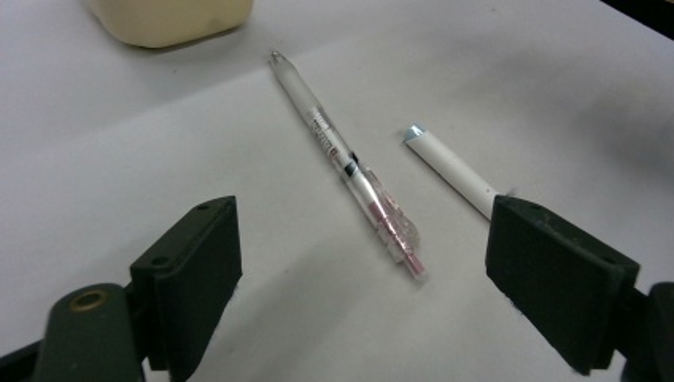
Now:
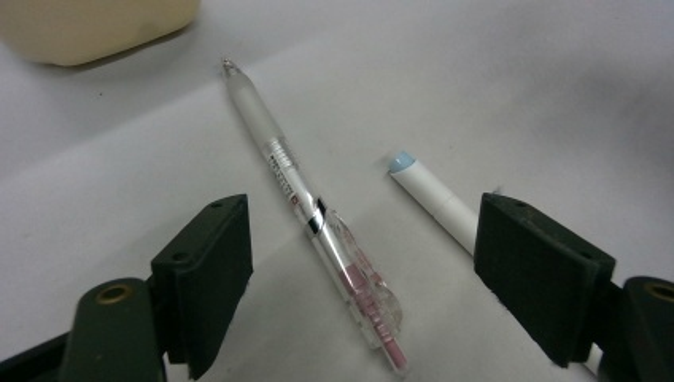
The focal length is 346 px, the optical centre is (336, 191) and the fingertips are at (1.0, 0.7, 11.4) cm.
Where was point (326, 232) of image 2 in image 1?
[360, 174]
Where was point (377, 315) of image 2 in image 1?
[401, 234]
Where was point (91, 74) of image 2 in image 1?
[166, 56]
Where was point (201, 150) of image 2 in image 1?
[255, 116]
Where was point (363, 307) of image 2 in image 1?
[390, 228]
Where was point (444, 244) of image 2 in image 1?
[449, 194]
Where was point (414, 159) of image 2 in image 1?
[424, 129]
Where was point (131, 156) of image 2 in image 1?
[200, 117]
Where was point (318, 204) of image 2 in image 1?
[352, 156]
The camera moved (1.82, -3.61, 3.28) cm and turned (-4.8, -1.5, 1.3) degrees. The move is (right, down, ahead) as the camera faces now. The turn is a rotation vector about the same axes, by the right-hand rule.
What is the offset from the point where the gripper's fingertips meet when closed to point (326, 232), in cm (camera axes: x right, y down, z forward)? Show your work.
In image 1: (360, 174)
Lens distortion: small
Corrected for the turn = (360, 174) rotated by (4.8, 1.5, -1.3) degrees = (369, 144)
Parallax in y = 144 - 232 = -88 px
Pixels from centre = 144 - 191 = -47 px
Depth = (focal length * move down - pixels from centre * move ahead) / parallax = (346 * (-3.61) - (-47) * 3.28) / (-88) = (-1249.06 - (-154.16)) / (-88) = -1094.9 / (-88) = 12.4 cm
Right of the camera = (x - centre x) * depth / focal length = (326 - 336) * 12.4 / 346 = -0.4 cm
Down from the camera = (y - centre y) * depth / focal length = (232 - 191) * 12.4 / 346 = 1.5 cm
From the fingertips = (right, down, depth) - fingertips = (-0.4, 1.5, 12.4) - (1.0, 0.7, 11.4) = (-1.4, 0.8, 1.0) cm
Is that point where the fingertips would close? maybe
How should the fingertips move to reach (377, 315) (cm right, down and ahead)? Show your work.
In image 1: (401, 234)
Lens distortion: small
Corrected for the turn = (401, 234) rotated by (4.8, 1.5, -1.3) degrees = (411, 203)
Parallax in y = 203 - 315 = -112 px
Pixels from centre = 203 - 191 = 12 px
Depth = (focal length * move down - pixels from centre * move ahead) / parallax = (346 * (-3.61) - 12 * 3.28) / (-112) = (-1249.06 - 39.36) / (-112) = -1288.42 / (-112) = 11.5 cm
Right of the camera = (x - centre x) * depth / focal length = (377 - 336) * 11.5 / 346 = 1.4 cm
Down from the camera = (y - centre y) * depth / focal length = (315 - 191) * 11.5 / 346 = 4.1 cm
From the fingertips = (right, down, depth) - fingertips = (1.4, 4.1, 11.5) - (1.0, 0.7, 11.4) = (0.4, 3.4, 0.1) cm
Is that point where the fingertips would close? no
